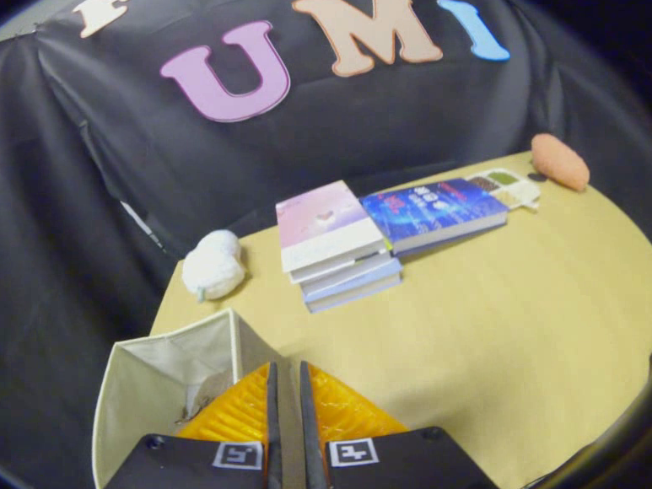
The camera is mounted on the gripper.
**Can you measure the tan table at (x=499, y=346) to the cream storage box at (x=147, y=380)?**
Close to 50.0 centimeters.

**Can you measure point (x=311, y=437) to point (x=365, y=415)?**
Close to 2.5 centimeters.

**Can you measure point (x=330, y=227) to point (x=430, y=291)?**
Close to 21.1 centimeters.

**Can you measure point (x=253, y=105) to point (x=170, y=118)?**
Close to 23.9 centimeters.

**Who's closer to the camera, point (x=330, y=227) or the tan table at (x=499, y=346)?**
Should be the tan table at (x=499, y=346).

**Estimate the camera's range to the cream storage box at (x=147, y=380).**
27.8 centimeters or so.

